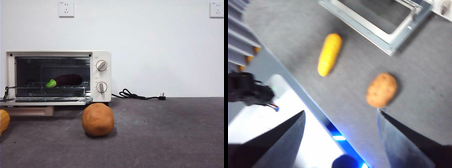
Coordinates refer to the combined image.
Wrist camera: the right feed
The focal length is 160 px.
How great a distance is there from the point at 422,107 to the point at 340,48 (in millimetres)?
287

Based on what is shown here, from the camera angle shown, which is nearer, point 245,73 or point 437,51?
point 437,51

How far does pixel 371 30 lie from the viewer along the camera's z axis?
1.427 ft

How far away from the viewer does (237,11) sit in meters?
1.241

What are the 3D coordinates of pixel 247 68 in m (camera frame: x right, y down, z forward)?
(-0.978, -0.156, 1.633)

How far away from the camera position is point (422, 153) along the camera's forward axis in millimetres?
74

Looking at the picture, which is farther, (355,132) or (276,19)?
(276,19)

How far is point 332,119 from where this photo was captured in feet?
1.516

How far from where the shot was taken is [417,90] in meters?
0.405

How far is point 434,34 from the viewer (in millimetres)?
419

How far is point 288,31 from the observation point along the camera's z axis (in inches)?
22.72

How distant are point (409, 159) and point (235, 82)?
452 mm

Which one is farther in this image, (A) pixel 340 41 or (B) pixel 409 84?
(A) pixel 340 41

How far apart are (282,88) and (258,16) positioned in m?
0.335

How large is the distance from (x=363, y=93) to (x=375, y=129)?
0.328 ft

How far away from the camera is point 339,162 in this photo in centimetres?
43.4

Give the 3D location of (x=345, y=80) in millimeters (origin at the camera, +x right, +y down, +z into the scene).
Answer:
(9, -9, 473)
